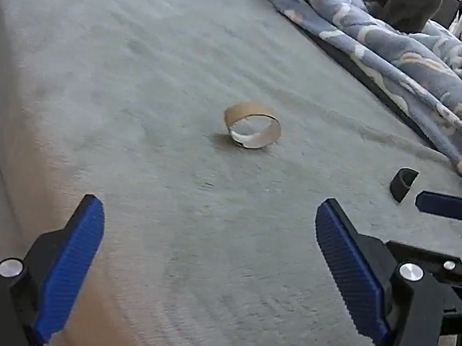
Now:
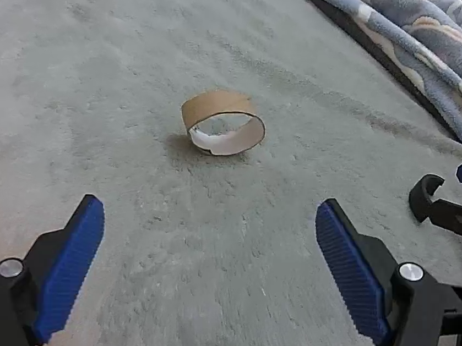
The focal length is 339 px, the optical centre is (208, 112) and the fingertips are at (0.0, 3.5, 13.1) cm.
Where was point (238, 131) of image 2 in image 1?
[262, 132]
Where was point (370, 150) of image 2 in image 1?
[362, 153]
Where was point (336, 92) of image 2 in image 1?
[336, 111]
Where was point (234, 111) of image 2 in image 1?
[261, 114]
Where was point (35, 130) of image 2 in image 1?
[114, 126]
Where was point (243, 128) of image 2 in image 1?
[265, 130]
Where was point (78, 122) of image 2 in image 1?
[147, 122]
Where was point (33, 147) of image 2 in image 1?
[114, 138]
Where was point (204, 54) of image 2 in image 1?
[234, 82]
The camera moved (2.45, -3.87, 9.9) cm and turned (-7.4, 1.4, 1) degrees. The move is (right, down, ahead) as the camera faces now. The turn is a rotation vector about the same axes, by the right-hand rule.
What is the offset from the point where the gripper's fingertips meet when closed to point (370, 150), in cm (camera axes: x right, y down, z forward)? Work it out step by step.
Match in image 1: (362, 153)
Lens distortion: noticeable, but triangulation still works here
Without the rotation = (362, 153) rotated by (7.4, -1.4, -1) degrees = (351, 106)
Shift in y = 106 − 150 = -44 px
Pixels from centre = 106 − 112 = -6 px
Depth = (focal length × move down − pixels from centre × move ahead) / shift = (339 × (-3.87) − (-6) × 9.9) / (-44) = (-1311.93 − (-59.4)) / (-44) = -1252.53 / (-44) = 28.5 cm
Right of the camera ≈ 15.0 cm
Down from the camera ≈ 3.5 cm
Offset = (right, down, depth) − fingertips = (15.0, 3.5, 28.5) − (0.0, 3.5, 13.1) = (15.0, 0.0, 15.4) cm
Would the fingertips close on that exact spot? no
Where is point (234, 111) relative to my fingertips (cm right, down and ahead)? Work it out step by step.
Match in image 1: (261, 114)
Lens distortion: small
Without the rotation = (261, 114) rotated by (7.4, -1.4, -1) degrees = (253, 69)
Shift in y = 69 − 111 = -42 px
Pixels from centre = 69 − 112 = -43 px
Depth = (focal length × move down − pixels from centre × move ahead) / shift = (339 × (-3.87) − (-43) × 9.9) / (-42) = (-1311.93 − (-425.7)) / (-42) = -886.23 / (-42) = 21.1 cm
Right of the camera = (x − centre x) × depth / focal length = (234 − 208) × 21.1 / 339 = 1.6 cm
Down from the camera = (y − centre y) × depth / focal length = (111 − 112) × 21.1 / 339 = -0.1 cm
Offset = (right, down, depth) − fingertips = (1.6, -0.1, 21.1) − (0.0, 3.5, 13.1) = (1.6, -3.6, 8.0) cm
Would the fingertips close on that exact spot? no
